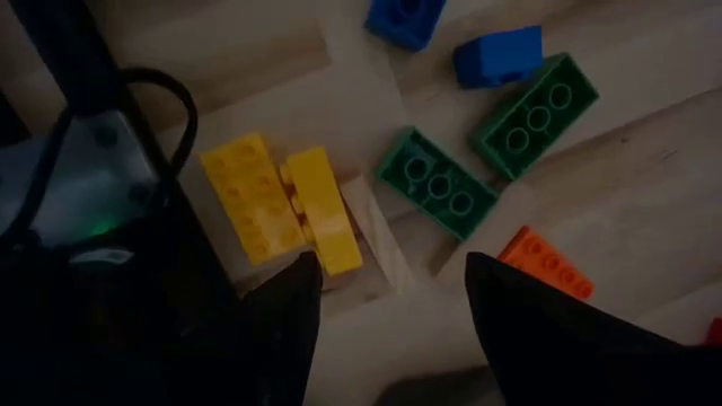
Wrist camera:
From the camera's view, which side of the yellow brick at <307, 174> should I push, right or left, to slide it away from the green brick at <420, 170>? right
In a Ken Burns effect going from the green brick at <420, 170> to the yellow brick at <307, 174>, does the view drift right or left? left
